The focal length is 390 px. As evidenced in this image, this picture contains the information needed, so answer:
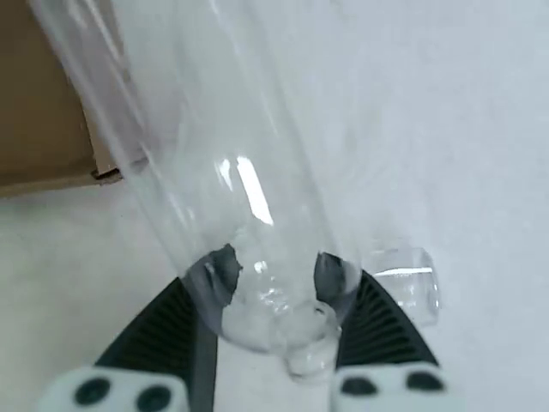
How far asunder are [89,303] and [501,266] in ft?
0.80

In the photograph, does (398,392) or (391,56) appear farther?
(391,56)

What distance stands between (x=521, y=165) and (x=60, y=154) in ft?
0.78

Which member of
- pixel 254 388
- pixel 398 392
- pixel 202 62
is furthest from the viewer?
pixel 254 388

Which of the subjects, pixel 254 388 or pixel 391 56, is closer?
pixel 391 56

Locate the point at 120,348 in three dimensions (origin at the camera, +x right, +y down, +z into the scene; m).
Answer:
(-0.035, 0.031, 0.086)

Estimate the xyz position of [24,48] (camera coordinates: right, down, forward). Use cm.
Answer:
(-12.5, -7.7, 18.8)

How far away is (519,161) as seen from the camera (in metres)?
0.20

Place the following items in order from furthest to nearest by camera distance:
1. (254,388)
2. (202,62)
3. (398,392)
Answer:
(254,388) > (202,62) > (398,392)

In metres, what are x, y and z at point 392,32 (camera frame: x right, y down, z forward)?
(0.052, -0.081, 0.180)

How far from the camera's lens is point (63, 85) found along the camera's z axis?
19.4 centimetres

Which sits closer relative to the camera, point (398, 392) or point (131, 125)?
point (398, 392)

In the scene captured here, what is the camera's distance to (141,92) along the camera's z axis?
0.18m

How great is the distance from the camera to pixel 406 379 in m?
0.07

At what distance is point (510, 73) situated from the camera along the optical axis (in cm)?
18.6

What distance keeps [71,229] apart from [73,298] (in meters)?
0.04

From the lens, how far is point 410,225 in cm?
21.4

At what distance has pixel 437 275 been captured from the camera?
22.3 cm

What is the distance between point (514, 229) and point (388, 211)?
0.229ft

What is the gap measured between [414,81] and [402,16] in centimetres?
3.0

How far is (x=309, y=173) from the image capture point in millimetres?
204

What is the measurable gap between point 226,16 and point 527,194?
0.583 feet

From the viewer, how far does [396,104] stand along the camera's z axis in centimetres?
19.1
